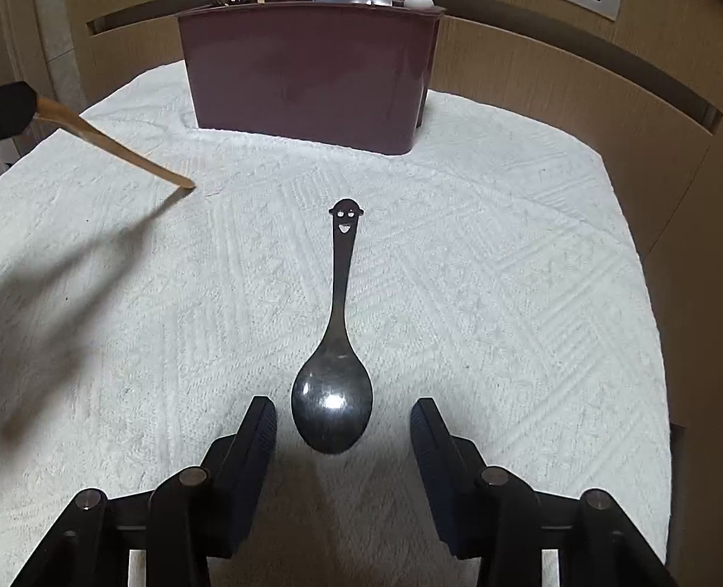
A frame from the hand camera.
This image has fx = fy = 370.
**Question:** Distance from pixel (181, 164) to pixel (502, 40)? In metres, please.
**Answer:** Approximately 0.314 m

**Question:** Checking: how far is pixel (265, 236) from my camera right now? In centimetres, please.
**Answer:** Approximately 18.2 cm

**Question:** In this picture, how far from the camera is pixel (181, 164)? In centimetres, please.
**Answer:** Approximately 22.7 cm

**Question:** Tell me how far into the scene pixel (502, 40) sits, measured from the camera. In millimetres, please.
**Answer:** Approximately 278 mm

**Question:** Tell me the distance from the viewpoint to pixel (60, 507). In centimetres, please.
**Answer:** Approximately 8.5 cm

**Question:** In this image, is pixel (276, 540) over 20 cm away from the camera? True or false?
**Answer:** False

